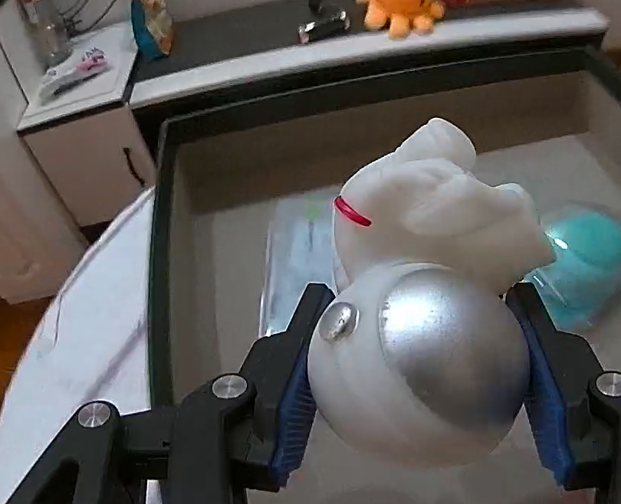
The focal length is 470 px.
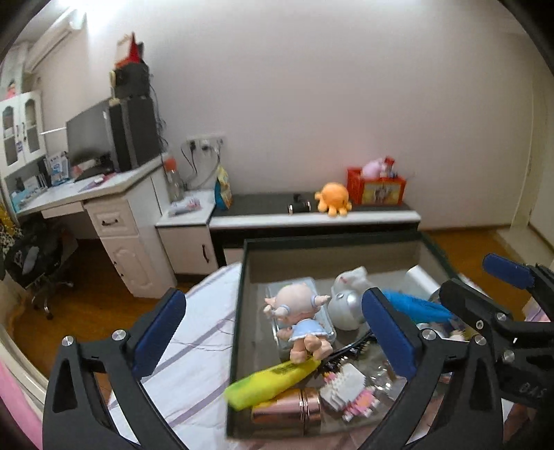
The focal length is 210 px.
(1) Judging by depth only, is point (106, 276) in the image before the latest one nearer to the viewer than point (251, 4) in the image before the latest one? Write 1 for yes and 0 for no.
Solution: 1
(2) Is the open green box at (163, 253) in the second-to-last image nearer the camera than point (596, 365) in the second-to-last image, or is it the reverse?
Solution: point (596, 365) in the second-to-last image
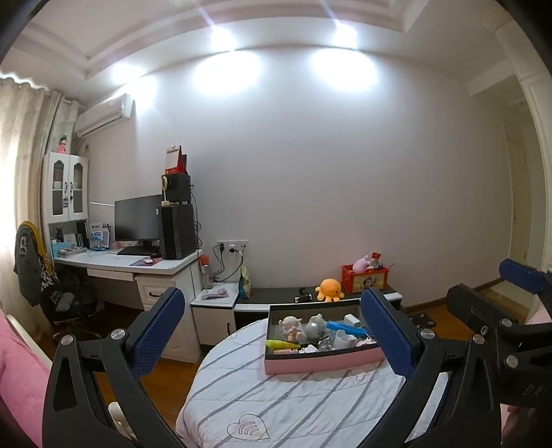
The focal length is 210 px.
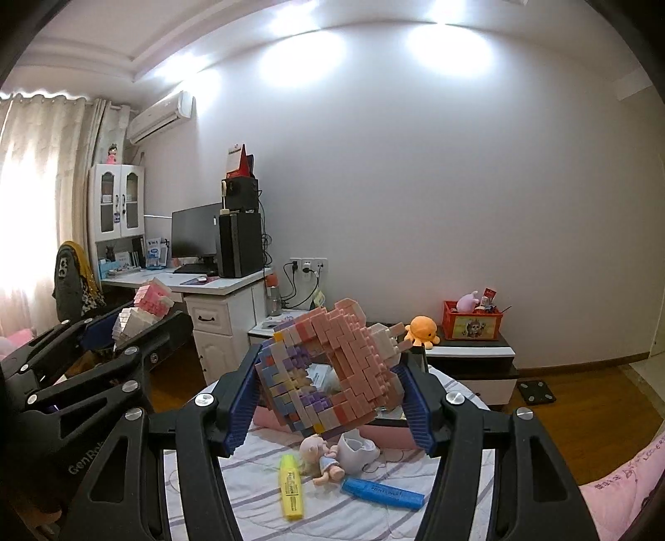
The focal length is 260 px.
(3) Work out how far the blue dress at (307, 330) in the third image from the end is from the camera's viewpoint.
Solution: around 0.157 m
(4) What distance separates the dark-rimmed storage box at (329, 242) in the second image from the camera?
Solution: around 0.283 m
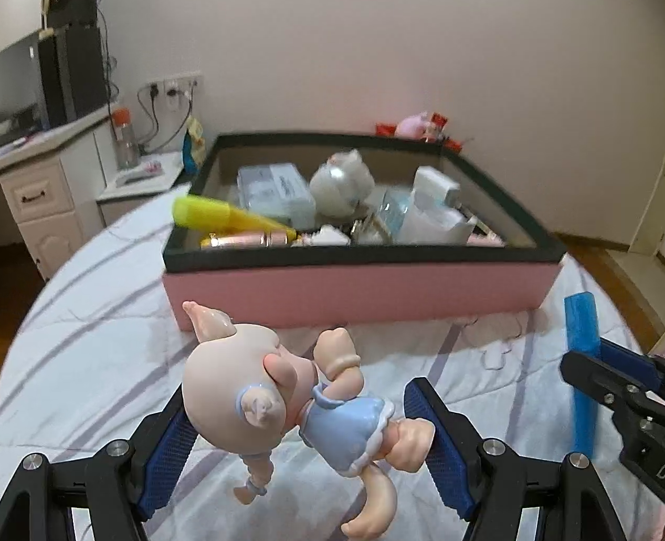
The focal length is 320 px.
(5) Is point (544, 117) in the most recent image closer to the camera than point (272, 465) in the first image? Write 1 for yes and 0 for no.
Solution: 0
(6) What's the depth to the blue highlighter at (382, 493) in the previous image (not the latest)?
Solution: around 0.223 m
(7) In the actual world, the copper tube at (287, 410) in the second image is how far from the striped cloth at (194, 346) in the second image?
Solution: around 0.135 m
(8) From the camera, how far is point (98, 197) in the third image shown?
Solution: around 1.678 m
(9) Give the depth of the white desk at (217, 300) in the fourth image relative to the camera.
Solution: around 1.209 m
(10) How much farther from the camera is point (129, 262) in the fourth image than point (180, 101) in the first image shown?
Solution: 0.976 m
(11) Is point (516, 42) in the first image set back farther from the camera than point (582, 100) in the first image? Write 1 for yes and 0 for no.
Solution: 1
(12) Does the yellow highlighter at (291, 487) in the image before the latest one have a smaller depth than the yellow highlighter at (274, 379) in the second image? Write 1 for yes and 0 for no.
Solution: 0
